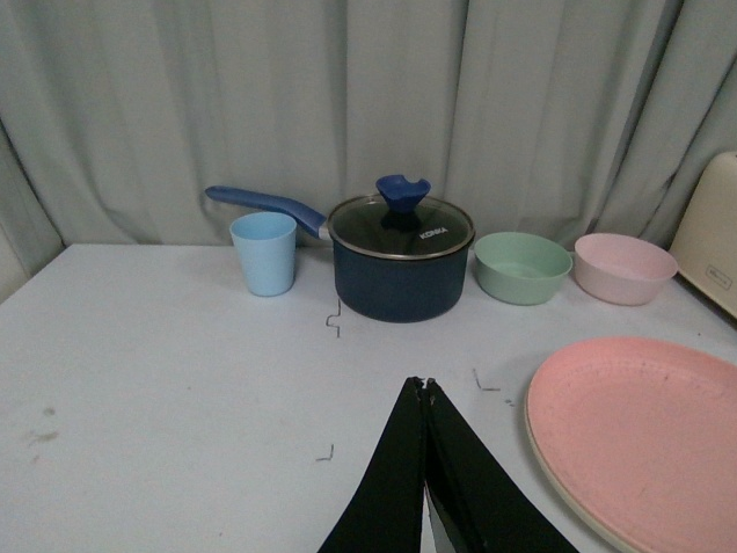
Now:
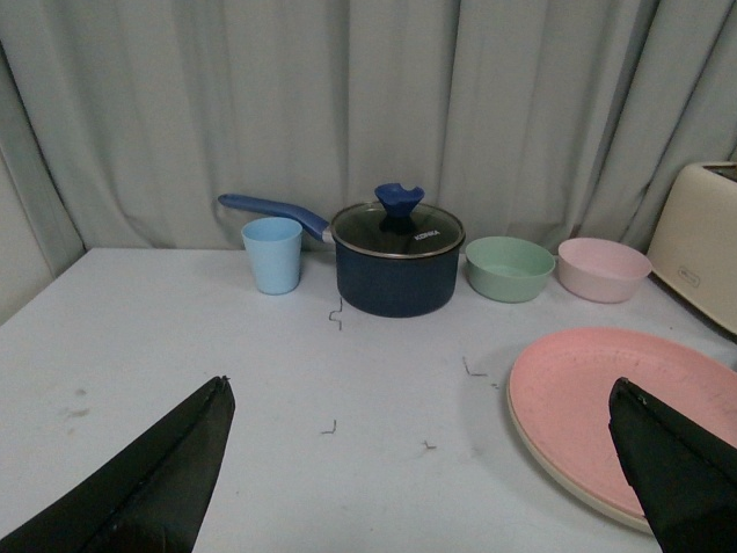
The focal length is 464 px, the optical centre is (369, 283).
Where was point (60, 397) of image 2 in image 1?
[26, 416]
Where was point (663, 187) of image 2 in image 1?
[690, 178]
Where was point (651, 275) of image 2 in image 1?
[677, 275]
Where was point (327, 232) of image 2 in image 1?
[323, 228]
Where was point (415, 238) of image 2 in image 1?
[420, 236]
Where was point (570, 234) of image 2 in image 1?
[587, 229]
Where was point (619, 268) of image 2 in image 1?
[640, 266]
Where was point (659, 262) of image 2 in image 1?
[685, 261]
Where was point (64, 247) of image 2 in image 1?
[39, 243]
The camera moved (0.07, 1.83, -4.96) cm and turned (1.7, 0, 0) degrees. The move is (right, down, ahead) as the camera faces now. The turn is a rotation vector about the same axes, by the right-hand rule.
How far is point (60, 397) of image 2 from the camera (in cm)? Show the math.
Same point in image 1: (26, 416)
Lens distortion: small
With the camera's turn undone = (26, 416) rotated by (-1.7, 0, 0) degrees = (23, 431)
Shift in x = 23 − 60 = -37 px
Pixels from centre = 23 − 369 = -346 px
Depth = (focal length × move right − pixels from centre × move ahead) / shift = (464 × 0.07 − (-346) × (-4.96)) / (-37) = (32.48 − 1716.16) / (-37) = -1683.68 / (-37) = 45.5 cm
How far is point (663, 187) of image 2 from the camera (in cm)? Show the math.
Same point in image 1: (690, 178)
Lens distortion: small
With the camera's turn undone = (690, 178) rotated by (-1.7, 0, 0) degrees = (688, 192)
Shift in x = 688 − 663 = 25 px
Pixels from centre = 688 − 369 = 319 px
Depth = (focal length × move right − pixels from centre × move ahead) / shift = (464 × 0.07 − 319 × (-4.96)) / 25 = (32.48 − (-1582.24)) / 25 = 1614.72 / 25 = 64.6 cm
